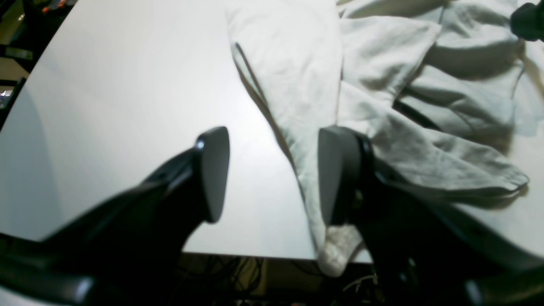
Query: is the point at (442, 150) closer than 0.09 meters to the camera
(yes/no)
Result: no
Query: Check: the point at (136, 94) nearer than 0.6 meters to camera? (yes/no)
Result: yes
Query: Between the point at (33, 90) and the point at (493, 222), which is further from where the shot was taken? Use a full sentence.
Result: Between the point at (33, 90) and the point at (493, 222), the one that lies farther from the camera is the point at (33, 90).
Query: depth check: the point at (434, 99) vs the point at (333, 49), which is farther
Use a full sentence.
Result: In terms of distance to the camera, between the point at (434, 99) and the point at (333, 49) the larger belongs to the point at (333, 49).
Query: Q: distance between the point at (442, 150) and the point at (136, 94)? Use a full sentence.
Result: Going straight from the point at (442, 150) to the point at (136, 94) covers 0.337 meters.
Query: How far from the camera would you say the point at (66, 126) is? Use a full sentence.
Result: Looking through the camera, the point at (66, 126) is about 0.278 meters away.
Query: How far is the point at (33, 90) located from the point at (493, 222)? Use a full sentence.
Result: A string stretched from the point at (33, 90) to the point at (493, 222) would measure 0.545 meters.
